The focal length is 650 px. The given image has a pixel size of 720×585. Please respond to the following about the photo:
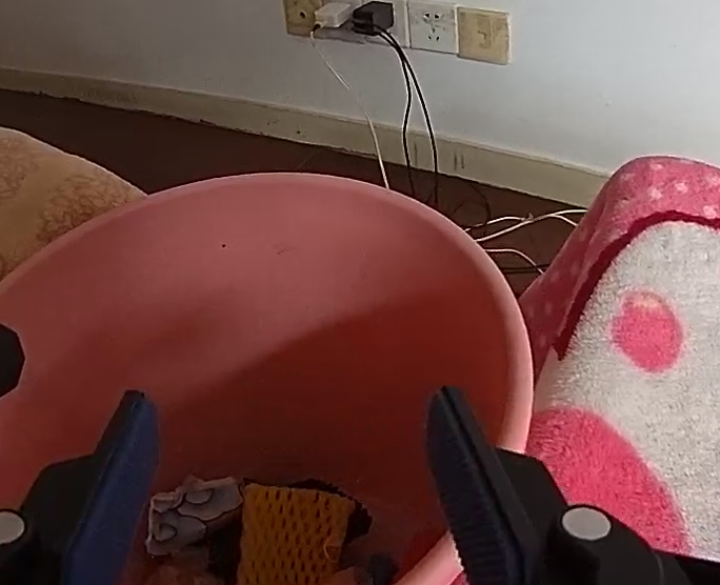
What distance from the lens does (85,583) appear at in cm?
7.4

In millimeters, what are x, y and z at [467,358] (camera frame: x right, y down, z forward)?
(39, 24, 231)

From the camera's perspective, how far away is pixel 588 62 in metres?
0.89

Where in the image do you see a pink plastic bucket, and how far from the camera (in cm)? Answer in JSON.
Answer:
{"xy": [259, 188], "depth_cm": 28.5}

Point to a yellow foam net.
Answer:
(291, 537)

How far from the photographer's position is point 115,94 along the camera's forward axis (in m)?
1.55

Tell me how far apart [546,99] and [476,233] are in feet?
0.81

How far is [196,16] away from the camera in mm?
1238

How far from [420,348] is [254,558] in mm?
143

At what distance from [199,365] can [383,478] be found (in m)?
0.12

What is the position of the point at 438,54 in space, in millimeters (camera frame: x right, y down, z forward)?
(135, -389, 1015)

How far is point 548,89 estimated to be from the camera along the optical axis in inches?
37.72

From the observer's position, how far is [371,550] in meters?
0.35

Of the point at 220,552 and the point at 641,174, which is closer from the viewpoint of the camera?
the point at 641,174

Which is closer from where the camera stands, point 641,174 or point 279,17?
point 641,174

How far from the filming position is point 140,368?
312 millimetres

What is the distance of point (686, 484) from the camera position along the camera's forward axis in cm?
18.4

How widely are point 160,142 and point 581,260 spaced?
130.3cm

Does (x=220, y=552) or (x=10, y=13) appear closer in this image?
(x=220, y=552)
